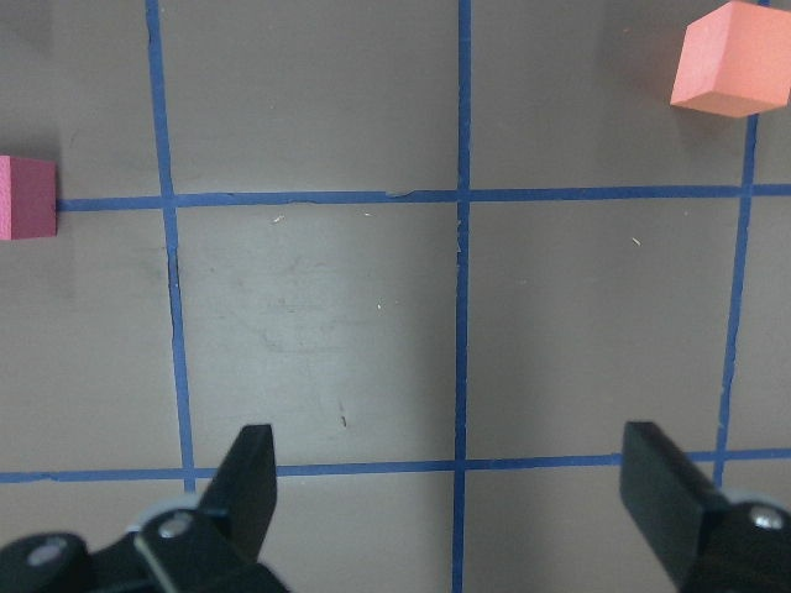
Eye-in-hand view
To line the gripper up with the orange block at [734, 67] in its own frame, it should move 22 centimetres right and 15 centimetres up.
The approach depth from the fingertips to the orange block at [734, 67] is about 29 centimetres.
